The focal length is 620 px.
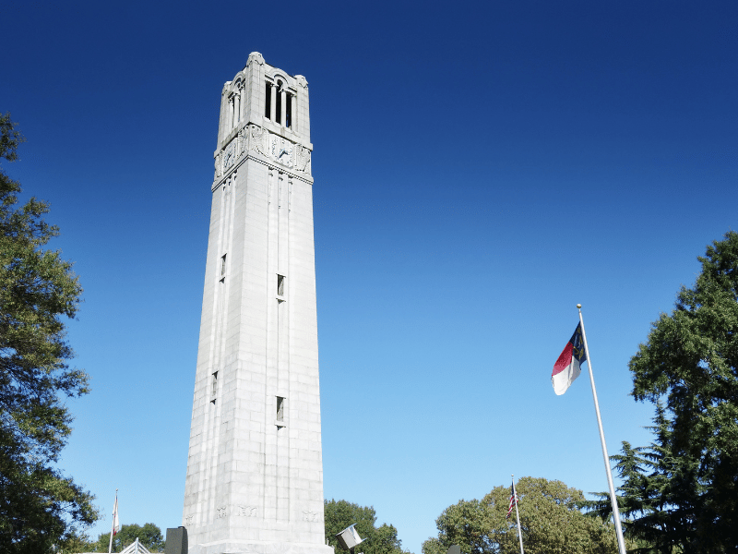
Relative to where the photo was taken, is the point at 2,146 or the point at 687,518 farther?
the point at 687,518

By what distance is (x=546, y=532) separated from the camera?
192 feet

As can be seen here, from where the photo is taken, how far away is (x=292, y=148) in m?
41.5

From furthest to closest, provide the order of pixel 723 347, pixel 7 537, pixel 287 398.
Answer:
pixel 287 398 → pixel 723 347 → pixel 7 537

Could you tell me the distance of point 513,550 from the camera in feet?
203

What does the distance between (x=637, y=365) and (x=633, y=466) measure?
13.9 m

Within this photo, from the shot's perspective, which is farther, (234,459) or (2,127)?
(234,459)

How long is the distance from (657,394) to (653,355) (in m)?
2.03

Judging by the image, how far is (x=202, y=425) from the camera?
3285cm

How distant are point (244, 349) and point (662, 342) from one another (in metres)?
20.6

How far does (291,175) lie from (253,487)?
19.7m

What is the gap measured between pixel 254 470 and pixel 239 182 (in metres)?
17.5

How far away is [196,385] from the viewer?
3515cm

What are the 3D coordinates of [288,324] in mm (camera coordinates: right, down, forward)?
(-4605, 2698, 35441)

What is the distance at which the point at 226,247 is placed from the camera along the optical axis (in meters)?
37.7

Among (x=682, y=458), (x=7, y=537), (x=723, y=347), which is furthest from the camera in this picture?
(x=682, y=458)

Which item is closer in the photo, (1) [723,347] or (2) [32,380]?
(2) [32,380]

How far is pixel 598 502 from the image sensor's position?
140ft

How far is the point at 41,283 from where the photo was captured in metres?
19.8

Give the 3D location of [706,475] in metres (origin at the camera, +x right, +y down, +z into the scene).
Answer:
(16.53, 9.70, 30.84)

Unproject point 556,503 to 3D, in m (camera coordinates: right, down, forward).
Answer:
(19.59, 23.65, 65.46)

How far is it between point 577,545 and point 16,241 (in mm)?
52520

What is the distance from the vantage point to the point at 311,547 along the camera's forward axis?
100 feet
